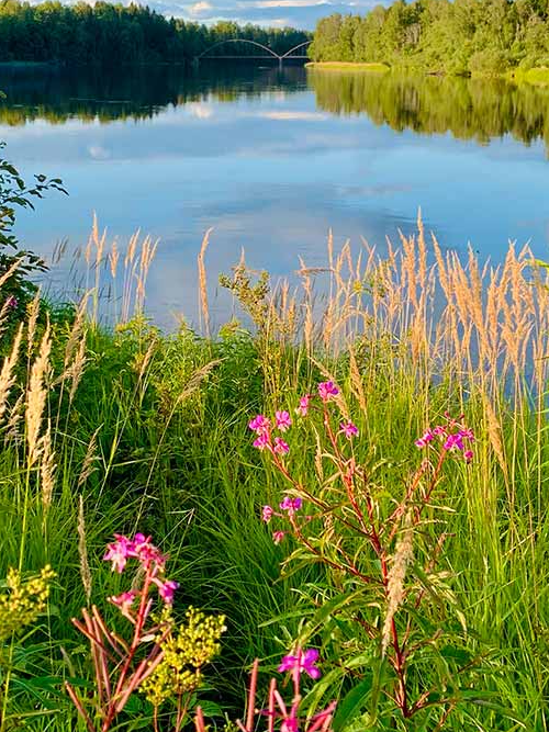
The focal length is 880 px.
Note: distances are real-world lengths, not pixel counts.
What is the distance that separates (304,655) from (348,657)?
90 cm

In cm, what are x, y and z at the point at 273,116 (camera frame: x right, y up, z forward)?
(-3, 1414, 4831)

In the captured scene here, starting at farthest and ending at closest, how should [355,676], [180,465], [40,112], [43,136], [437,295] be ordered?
[40,112] → [43,136] → [437,295] → [180,465] → [355,676]

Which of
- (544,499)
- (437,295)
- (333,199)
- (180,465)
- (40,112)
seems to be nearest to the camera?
(544,499)

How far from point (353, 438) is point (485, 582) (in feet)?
4.62

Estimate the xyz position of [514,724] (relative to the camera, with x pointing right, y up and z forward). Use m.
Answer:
(0.69, -1.01, 2.65)

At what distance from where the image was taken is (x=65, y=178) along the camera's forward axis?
25167mm

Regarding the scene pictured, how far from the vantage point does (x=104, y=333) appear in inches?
322

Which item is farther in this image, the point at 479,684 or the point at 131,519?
the point at 131,519

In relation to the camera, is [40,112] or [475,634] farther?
[40,112]

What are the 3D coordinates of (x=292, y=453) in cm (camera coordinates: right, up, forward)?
(10, -44, 469)

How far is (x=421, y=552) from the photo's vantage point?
10.1ft

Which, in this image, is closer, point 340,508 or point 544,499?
point 340,508

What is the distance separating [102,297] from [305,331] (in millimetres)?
5282

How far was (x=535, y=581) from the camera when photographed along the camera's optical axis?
126 inches

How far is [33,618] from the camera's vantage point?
4.90 ft

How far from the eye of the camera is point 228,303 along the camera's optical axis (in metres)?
11.6

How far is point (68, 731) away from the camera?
243 cm

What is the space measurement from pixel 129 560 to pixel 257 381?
2.45 m

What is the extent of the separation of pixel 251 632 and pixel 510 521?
3.65 feet

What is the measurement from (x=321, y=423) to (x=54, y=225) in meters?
14.1

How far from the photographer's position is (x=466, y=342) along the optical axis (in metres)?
5.03

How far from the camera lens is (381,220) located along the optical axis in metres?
18.5
